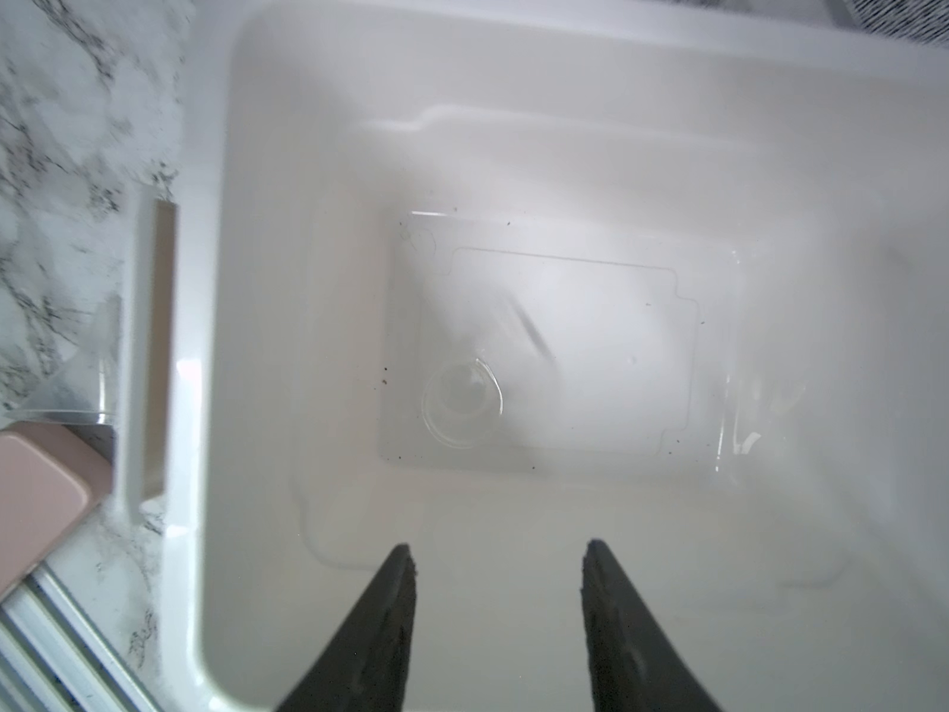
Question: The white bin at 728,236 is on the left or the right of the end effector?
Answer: right

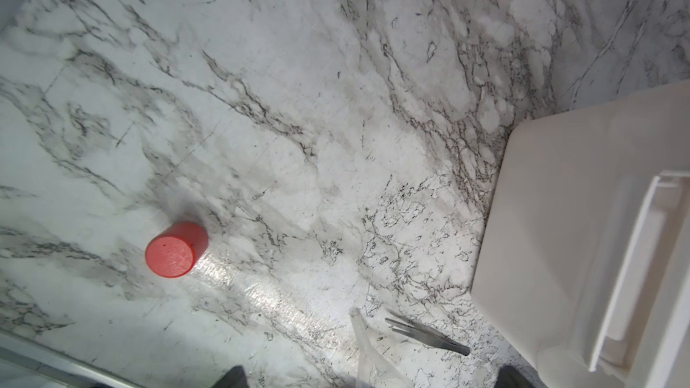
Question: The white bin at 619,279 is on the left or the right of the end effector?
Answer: right

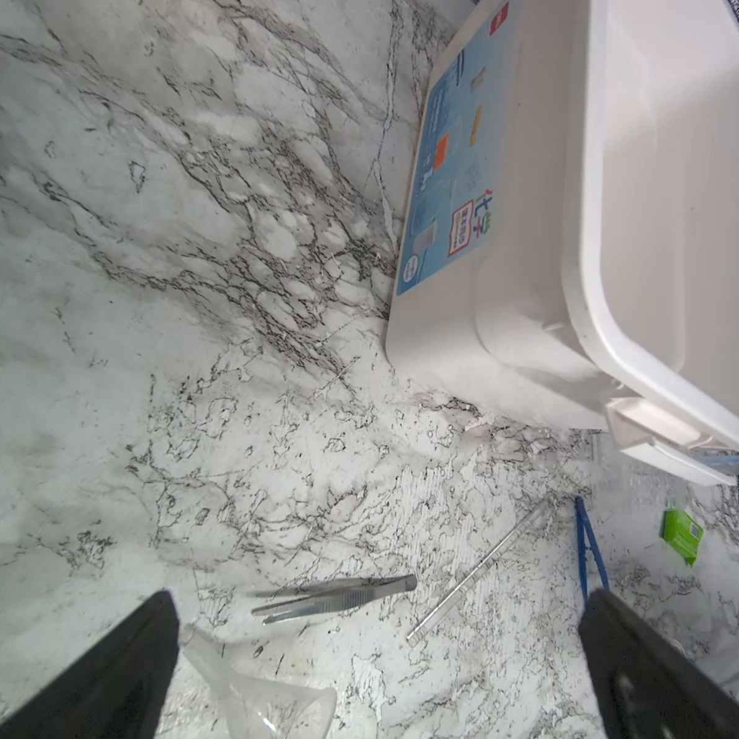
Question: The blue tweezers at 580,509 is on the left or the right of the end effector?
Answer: right

